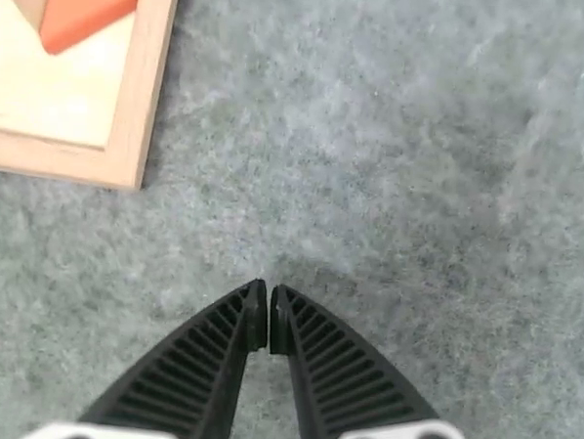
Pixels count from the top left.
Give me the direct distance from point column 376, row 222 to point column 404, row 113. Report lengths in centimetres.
4.1 cm
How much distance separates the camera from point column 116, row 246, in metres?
About 0.142 m from the camera.
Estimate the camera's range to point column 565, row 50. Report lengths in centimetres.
It's roughly 17.0 cm from the lens.
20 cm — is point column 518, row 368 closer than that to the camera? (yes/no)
yes
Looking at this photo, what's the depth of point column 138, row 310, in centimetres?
14.1 cm, roughly.
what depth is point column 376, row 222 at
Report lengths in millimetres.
Estimated at 154 mm.
